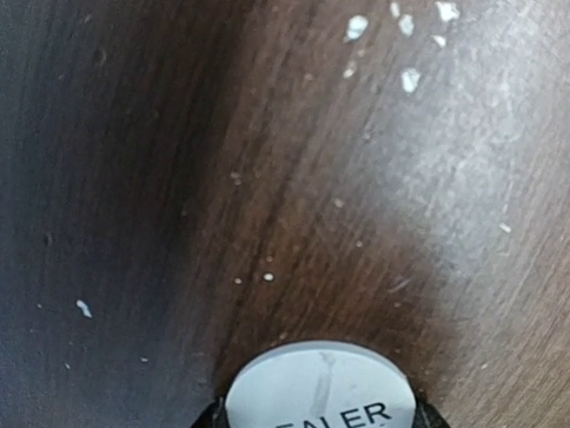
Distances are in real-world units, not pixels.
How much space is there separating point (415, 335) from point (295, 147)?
1.91 inches

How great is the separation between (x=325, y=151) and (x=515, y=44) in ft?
0.138

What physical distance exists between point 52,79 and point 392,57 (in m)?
0.068

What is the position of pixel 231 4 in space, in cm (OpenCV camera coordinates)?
(-1.0, -3.7, 6.4)

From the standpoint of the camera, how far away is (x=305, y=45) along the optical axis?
65 millimetres

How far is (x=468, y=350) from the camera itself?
0.269 ft

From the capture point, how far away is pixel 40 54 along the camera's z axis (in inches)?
2.72

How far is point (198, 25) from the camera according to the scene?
0.065 meters

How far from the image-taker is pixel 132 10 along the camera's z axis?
0.065 meters

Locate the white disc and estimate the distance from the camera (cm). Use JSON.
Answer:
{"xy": [318, 406], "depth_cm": 8.5}

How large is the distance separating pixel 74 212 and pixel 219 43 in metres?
0.048

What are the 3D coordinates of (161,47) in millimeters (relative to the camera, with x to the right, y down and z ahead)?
(-23, -31, 67)

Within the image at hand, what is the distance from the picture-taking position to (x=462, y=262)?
7.5 cm

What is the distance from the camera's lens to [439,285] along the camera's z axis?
7.7cm

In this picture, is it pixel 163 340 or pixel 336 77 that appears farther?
pixel 163 340

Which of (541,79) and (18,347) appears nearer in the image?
(541,79)

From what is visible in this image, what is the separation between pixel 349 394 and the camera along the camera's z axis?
0.084 m

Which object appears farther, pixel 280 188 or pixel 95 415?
pixel 95 415
